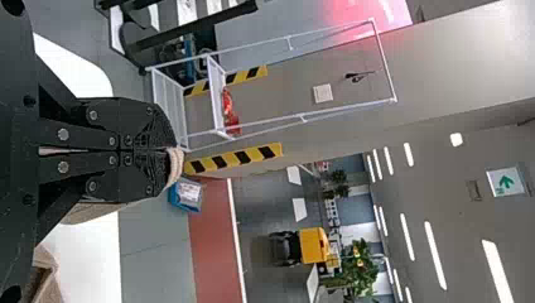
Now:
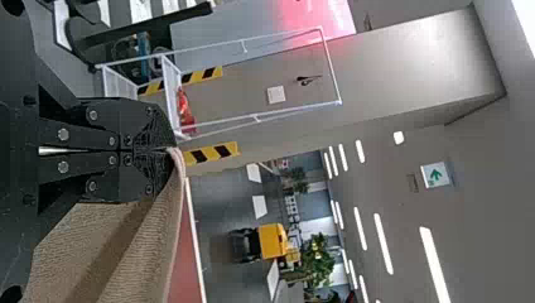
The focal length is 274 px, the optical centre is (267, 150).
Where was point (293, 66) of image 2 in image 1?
[341, 62]
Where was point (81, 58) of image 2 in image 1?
[133, 61]
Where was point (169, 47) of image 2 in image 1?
[214, 48]
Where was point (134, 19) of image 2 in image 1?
[180, 22]
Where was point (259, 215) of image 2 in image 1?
[299, 218]
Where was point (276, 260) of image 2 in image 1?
[316, 265]
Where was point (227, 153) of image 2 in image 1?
[271, 154]
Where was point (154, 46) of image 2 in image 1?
[199, 47]
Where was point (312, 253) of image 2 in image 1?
[353, 259]
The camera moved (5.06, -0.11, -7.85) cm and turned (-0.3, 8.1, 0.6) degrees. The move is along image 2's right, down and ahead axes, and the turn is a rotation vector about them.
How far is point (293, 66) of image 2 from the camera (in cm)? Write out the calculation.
Same point in image 1: (341, 62)
Lens distortion: small
Corrected for the turn = (341, 62) rotated by (0.3, -8.1, -0.6) degrees = (300, 62)
Disparity in x = 300 - 293 = 7 px, too small to triangulate
Estimated depth ≈ 206.7 cm
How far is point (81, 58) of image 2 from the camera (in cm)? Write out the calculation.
Same point in image 1: (133, 61)
Lens distortion: small
Corrected for the turn = (133, 61) rotated by (0.3, -8.1, -0.6) degrees = (80, 53)
Disparity in y = 53 - 58 = -5 px, too small to triangulate
Estimated depth ≈ 171.8 cm
